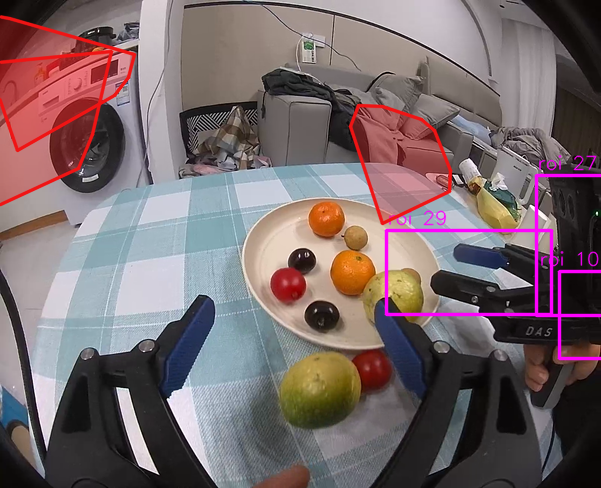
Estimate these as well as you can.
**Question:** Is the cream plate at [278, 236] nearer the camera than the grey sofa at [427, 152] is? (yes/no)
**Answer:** yes

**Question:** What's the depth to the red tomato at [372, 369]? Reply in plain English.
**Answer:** Roughly 4.9 inches.

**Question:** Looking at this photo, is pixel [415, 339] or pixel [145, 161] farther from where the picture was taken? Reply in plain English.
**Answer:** Pixel [145, 161], it's more distant.

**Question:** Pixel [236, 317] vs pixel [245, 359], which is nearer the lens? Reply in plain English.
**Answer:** Pixel [245, 359], I think.

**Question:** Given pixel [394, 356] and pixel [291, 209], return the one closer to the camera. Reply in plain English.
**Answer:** It looks like pixel [394, 356] is nearer.

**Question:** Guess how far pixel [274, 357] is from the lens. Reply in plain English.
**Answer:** Looks like 6.1 inches.

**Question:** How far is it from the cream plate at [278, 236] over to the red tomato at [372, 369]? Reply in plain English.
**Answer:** About 6.6 inches apart.

